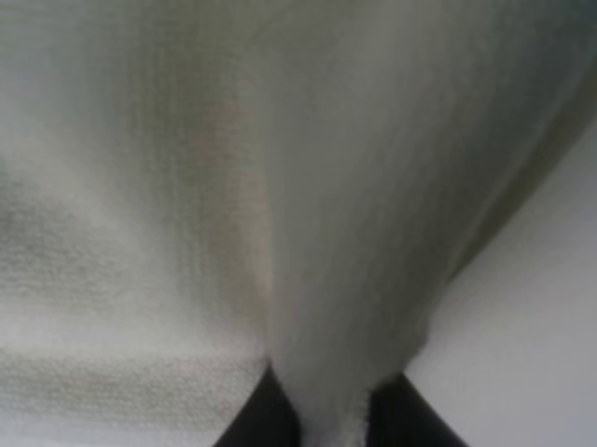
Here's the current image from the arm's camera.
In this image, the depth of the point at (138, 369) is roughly 12.1 cm.
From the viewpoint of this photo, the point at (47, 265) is 10.9 cm away.
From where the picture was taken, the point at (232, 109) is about 9.7 cm away.
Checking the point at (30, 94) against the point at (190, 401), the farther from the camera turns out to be the point at (190, 401).
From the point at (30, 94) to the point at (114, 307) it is 4.4 cm.
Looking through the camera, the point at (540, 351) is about 12.0 cm away.
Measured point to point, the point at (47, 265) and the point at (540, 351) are 10.1 cm apart.
